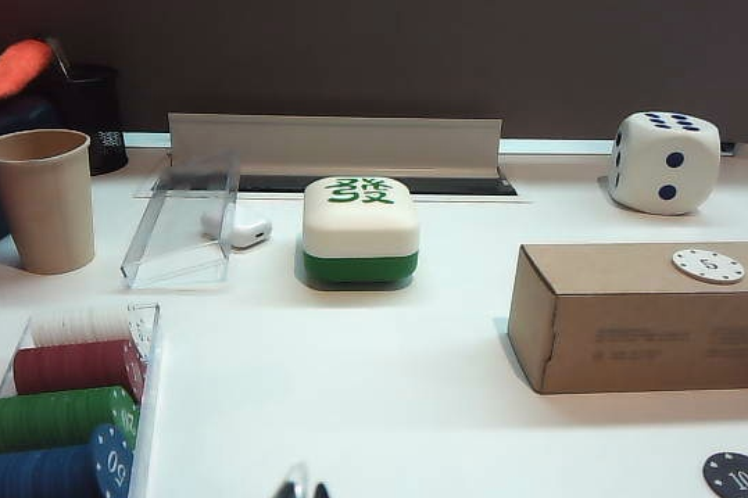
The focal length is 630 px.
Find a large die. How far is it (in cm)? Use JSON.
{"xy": [666, 151], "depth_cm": 58.5}
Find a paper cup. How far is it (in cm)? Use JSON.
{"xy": [38, 168], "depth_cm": 43.5}
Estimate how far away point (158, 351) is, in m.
0.392
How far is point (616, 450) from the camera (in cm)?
33.1
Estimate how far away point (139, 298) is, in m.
0.455
